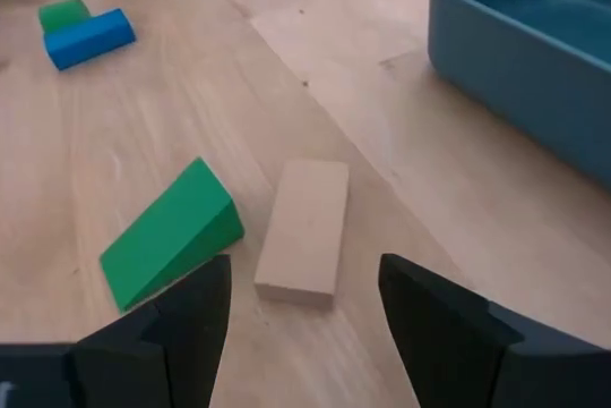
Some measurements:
Distance from the jaw tips to the green block @ [188, 226] along the approach axis (inches)?
1.4 in

Report fingertip-to-plain tan block @ [295, 277] range. Measure in inches.
0.9 in

Does the direction the gripper faces take it within 1 in of the green block @ [188, 226]? Answer yes or no.
no

